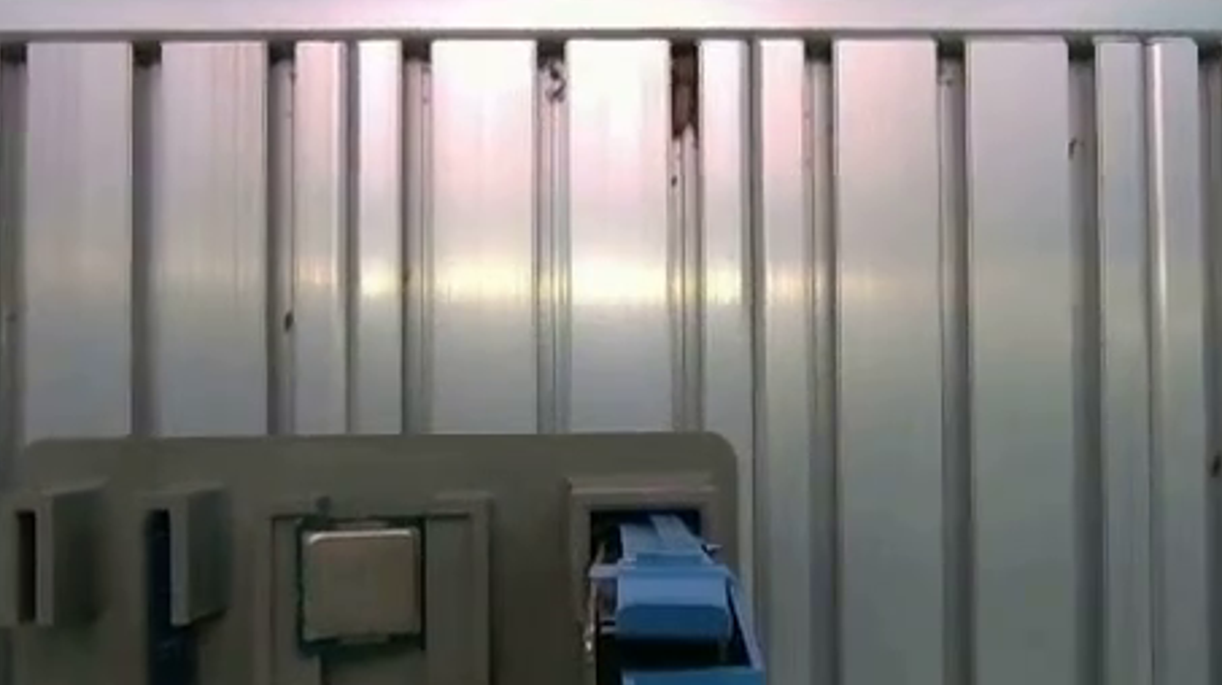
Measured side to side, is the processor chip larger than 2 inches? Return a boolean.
false

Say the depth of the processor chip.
11.7 inches

